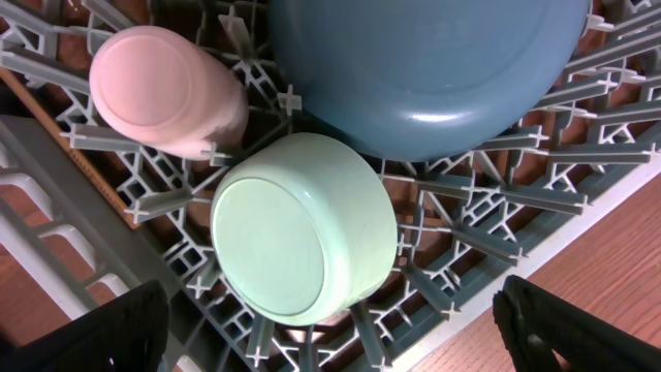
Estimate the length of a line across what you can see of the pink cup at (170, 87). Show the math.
Actual span ≈ 5.6 cm
Endpoints: (147, 144), (190, 42)
Span in the image = √((190 − 147)² + (144 − 42)²) = 111 px
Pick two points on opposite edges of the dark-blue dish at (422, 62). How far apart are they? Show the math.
Actual span ≈ 16.1 cm
Endpoints: (289, 81), (555, 81)
Span in the image = 555 − 289 = 266 px
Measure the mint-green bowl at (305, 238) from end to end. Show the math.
Actual span ≈ 10.9 cm
Endpoints: (225, 276), (382, 182)
Span in the image = √((382 − 225)² + (276 − 182)²) = 183 px
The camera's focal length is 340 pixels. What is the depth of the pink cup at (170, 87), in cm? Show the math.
Distance = focal length × actual span ÷ span in the image = 340 × 5.6 ÷ 111 = 17.2 cm
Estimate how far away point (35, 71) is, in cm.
19.2
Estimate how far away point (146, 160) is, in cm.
25.9
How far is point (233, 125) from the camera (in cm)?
21.3
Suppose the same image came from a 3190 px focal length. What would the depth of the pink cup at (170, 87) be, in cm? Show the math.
Distance = focal length × actual span ÷ span in the image = 3190 × 5.6 ÷ 111 = 160.9 cm
